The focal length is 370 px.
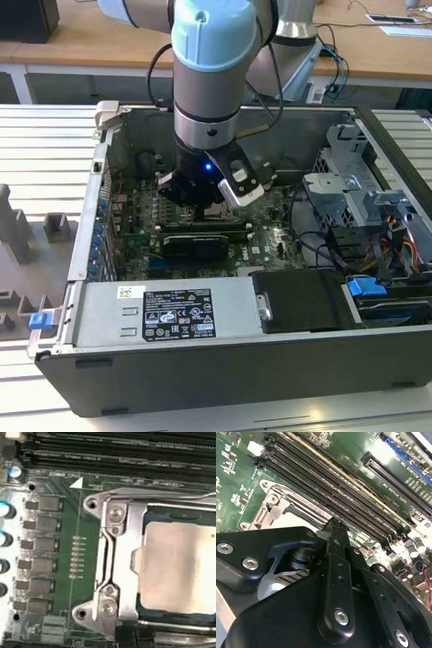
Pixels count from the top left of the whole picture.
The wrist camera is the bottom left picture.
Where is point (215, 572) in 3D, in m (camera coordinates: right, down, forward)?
(0.052, 0.016, 0.180)

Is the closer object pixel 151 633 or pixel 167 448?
pixel 151 633

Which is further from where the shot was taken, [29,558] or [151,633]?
[29,558]

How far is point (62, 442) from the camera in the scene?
0.187 meters

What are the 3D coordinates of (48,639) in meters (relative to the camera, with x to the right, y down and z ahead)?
(-0.029, 0.048, 0.186)

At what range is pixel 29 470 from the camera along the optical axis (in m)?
0.189

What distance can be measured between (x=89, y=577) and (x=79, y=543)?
18 mm

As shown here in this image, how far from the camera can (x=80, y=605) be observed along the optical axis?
185mm

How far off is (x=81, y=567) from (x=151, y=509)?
0.046 metres

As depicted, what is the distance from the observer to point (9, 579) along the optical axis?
187mm

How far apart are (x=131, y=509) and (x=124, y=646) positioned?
7.0cm

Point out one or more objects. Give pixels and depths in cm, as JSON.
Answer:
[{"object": "cpu cover", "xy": [126, 523], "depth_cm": 18.3}]

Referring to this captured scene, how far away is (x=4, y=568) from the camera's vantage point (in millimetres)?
183

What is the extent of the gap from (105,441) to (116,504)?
0.034m

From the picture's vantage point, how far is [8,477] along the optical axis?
189 millimetres

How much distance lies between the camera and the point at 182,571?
0.180 metres

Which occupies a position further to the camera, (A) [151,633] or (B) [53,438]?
(B) [53,438]

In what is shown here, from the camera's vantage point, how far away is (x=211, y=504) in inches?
7.37
